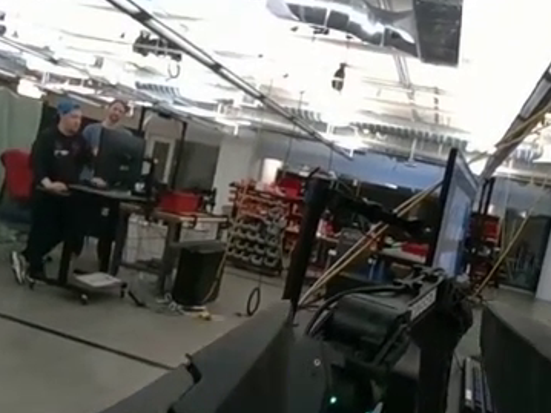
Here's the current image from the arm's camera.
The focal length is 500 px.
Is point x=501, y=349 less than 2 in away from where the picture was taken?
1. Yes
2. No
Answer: 2. No
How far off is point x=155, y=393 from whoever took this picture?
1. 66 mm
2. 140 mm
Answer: 1. 66 mm
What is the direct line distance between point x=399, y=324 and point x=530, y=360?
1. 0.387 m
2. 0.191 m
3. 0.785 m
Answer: 1. 0.387 m
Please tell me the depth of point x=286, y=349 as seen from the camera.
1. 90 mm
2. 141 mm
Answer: 1. 90 mm
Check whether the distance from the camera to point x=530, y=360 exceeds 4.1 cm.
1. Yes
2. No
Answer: 1. Yes
